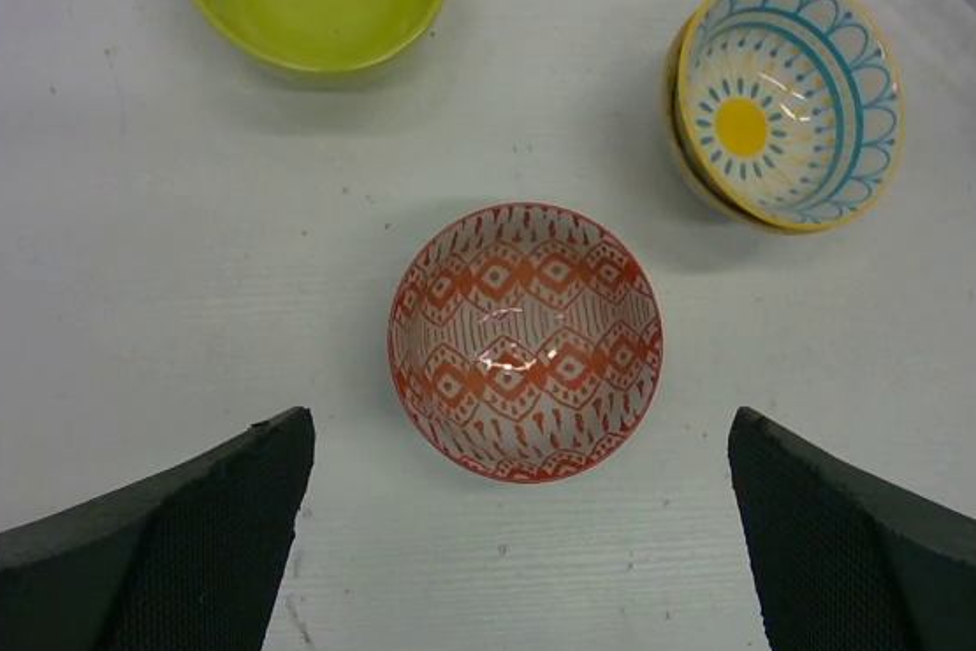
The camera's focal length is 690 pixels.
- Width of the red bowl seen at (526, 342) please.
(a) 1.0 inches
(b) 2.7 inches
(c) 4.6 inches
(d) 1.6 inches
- c
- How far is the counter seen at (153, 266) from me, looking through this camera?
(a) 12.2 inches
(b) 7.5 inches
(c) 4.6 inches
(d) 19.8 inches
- a
